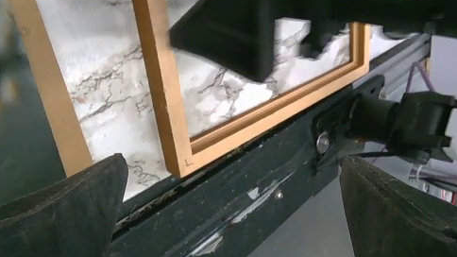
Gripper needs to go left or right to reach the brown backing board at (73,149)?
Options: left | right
left
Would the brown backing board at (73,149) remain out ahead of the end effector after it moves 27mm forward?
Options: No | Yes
Yes
